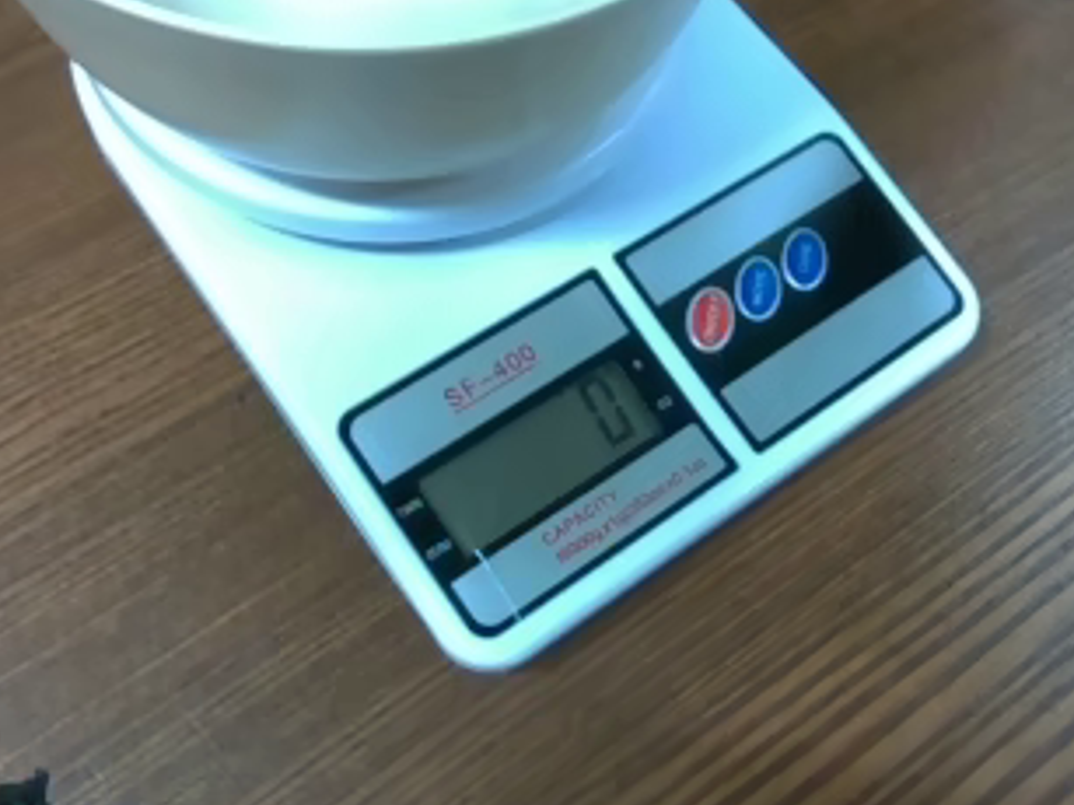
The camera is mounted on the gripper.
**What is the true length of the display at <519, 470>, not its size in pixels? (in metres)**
0.051 m

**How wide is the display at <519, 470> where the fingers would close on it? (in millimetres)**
20 mm

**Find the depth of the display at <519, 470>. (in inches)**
9.4 in

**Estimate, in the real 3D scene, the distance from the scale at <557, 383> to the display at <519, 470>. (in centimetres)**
2.1 cm

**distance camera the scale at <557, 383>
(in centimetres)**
24.6 cm

